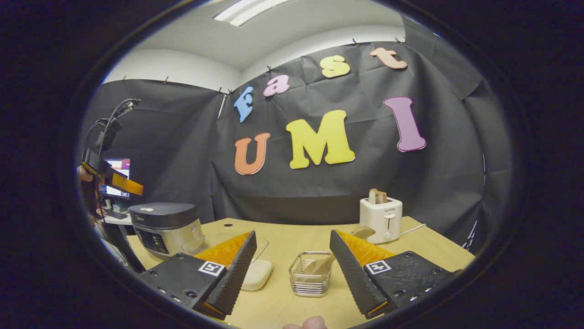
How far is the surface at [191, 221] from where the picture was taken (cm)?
In this image, the depth of the surface at [191, 221] is roughly 36.6cm.
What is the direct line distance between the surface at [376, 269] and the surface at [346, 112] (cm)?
The 3D distance between the surface at [376, 269] and the surface at [346, 112] comes to 76.7cm.
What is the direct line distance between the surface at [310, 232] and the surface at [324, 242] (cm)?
Measured in 3D, the distance from the surface at [310, 232] to the surface at [324, 242] is 13.4cm.
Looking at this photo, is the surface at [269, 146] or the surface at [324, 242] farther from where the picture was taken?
Measured from the camera, the farther of the surface at [269, 146] and the surface at [324, 242] is the surface at [269, 146].
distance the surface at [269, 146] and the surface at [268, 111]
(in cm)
The distance from the surface at [269, 146] to the surface at [268, 111] is 30.9cm.
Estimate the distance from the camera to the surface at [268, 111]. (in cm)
The range from the camera to the surface at [268, 111] is 93.9cm.
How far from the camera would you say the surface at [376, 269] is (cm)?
From the lens, the surface at [376, 269] is about 6.0cm away.
